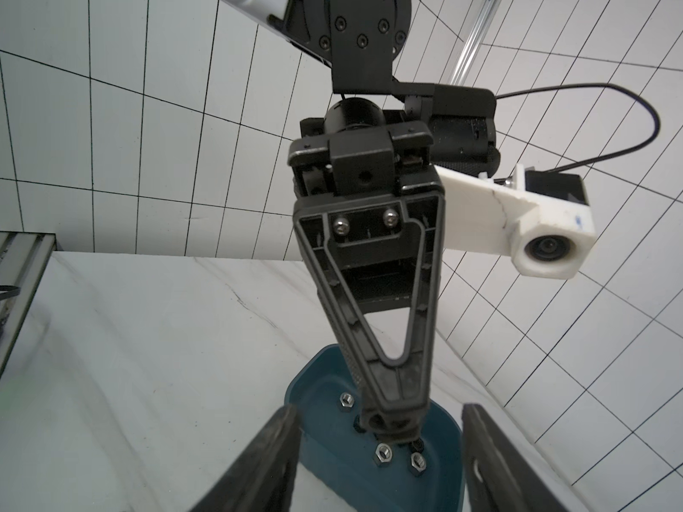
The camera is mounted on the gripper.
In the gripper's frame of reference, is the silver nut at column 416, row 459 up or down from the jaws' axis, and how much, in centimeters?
34.7 down
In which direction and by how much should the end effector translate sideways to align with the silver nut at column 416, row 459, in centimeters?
4.9 right
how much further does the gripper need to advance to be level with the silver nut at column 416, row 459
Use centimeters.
18.9
